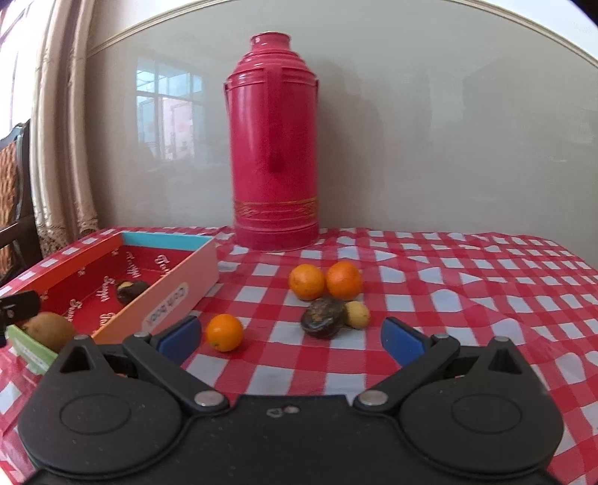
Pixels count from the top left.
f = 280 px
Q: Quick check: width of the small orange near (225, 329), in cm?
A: 2.9 centimeters
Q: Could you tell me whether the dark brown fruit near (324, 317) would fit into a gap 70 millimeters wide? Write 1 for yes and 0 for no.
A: 1
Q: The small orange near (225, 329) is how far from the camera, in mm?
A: 198 millimeters
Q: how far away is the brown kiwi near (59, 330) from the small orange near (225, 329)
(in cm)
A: 13.9 centimeters
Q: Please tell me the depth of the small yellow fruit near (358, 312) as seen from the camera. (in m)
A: 0.223 meters
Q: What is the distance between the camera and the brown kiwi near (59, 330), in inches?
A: 6.1 inches
